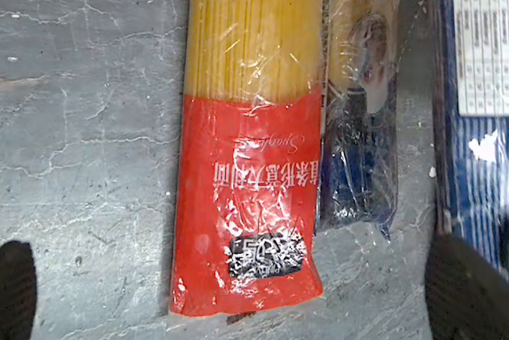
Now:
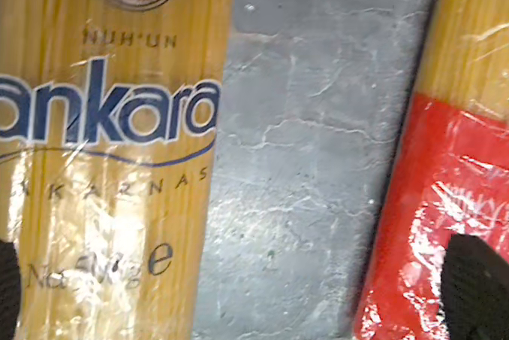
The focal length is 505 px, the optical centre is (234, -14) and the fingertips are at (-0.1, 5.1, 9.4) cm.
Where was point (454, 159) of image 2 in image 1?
[217, 142]
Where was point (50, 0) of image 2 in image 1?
out of view
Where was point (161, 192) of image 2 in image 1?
out of view
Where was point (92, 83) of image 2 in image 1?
out of view
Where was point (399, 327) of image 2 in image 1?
[202, 291]
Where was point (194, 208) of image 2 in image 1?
out of view
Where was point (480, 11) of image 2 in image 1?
[216, 18]
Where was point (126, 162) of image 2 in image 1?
out of view
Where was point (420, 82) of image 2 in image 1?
[186, 85]
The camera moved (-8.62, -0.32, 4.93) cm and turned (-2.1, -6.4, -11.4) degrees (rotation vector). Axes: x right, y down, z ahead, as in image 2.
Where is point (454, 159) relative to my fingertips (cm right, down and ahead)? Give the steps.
In image 1: (217, 142)
Lens distortion: small
Without the rotation = (217, 142) rotated by (2.1, 6.4, 11.4) degrees = (245, 121)
Parallax in x = 245 - 454 = -209 px
Pixels from centre = 245 - 234 = 11 px
Depth = (focal length * move right - pixels from centre * move ahead) / parallax = (505 * (-8.62) - 11 * 4.93) / (-209) = (-4353.1 - 54.23) / (-209) = -4407.33 / (-209) = 21.1 cm
Right of the camera: about 9.2 cm
Down from the camera: about 6.8 cm
From the fingertips = (right, down, depth) - fingertips = (9.2, 6.8, 21.1) - (-0.1, 5.1, 9.4) = (9.3, 1.7, 11.7) cm
Between the fingers? no
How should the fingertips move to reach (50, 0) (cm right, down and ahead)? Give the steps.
In image 1: out of view, so can't triangulate
Depth: about 14.2 cm
Right of the camera = (x - centre x) * depth / focal length = (50 - 234) * 14.2 / 505 = -5.2 cm
Down from the camera = (y - centre y) * depth / focal length = (0 - (-14)) * 14.2 / 505 = 0.4 cm
From the fingertips = (right, down, depth) - fingertips = (-5.2, 0.4, 14.2) - (-0.1, 5.1, 9.4) = (-5.1, -4.7, 4.8) cm
Between the fingers? no
